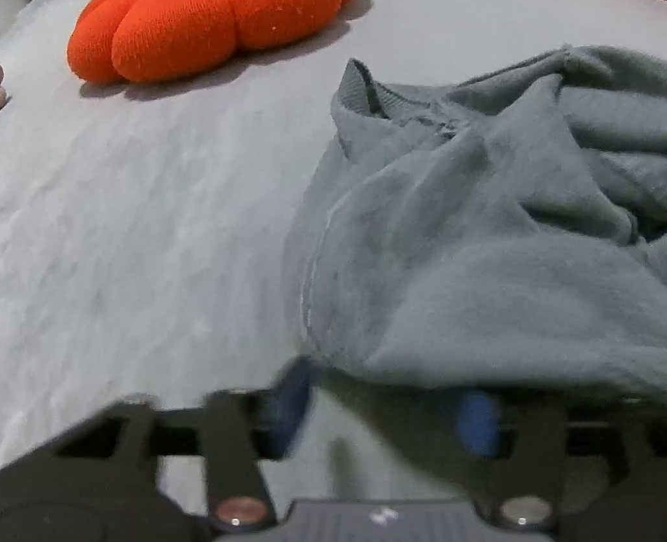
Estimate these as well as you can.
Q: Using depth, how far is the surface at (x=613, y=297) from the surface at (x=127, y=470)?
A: 153 millimetres
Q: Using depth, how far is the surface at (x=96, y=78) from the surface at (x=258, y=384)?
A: 454 millimetres
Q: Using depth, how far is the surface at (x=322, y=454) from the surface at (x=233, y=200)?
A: 183 millimetres
